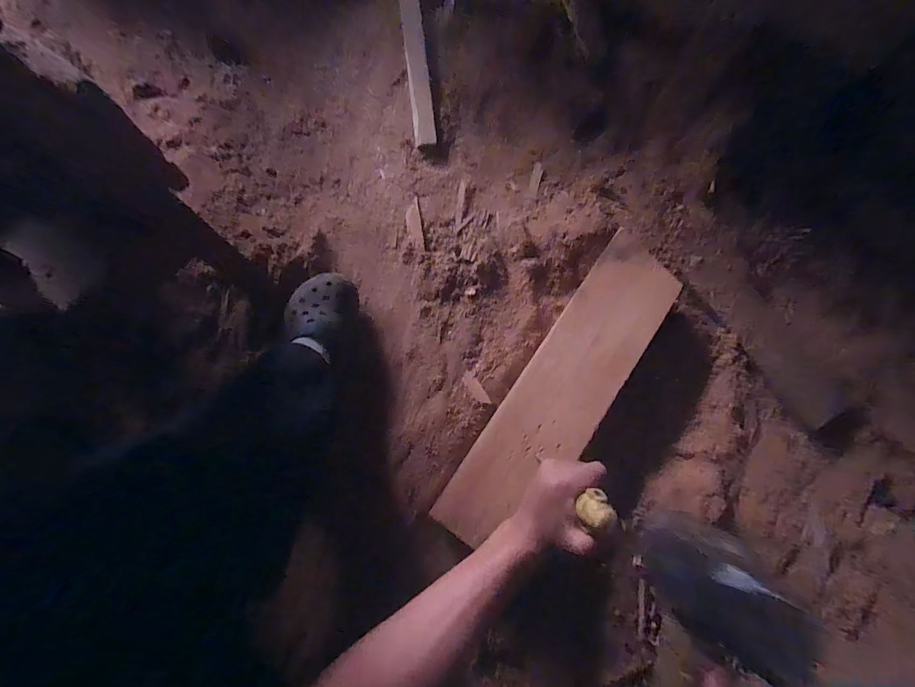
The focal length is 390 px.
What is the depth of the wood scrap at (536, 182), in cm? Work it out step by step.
Opposite edges: (540, 162), (531, 197)
True size: about 6.6 cm
Size in pixels = sqrt((540 - 531)^2 + (197 - 162)^2) = 36 px
Depth = focal length * true size / size in pixels = 390 * 6.6 / 36 = 71.5 cm
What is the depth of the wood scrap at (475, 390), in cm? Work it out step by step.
Opposite edges: (466, 371), (488, 405)
True size: about 6.0 cm
Size in pixels = sqrt((488 - 466)^2 + (405 - 371)^2) = 40 px
Depth = focal length * true size / size in pixels = 390 * 6.0 / 40 = 58.5 cm
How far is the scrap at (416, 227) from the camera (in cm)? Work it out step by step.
Opposite edges: (414, 196), (422, 251)
True size: about 9.4 cm
Size in pixels = sqrt((422 - 414)^2 + (251 - 196)^2) = 56 px
Depth = focal length * true size / size in pixels = 390 * 9.4 / 56 = 65.5 cm
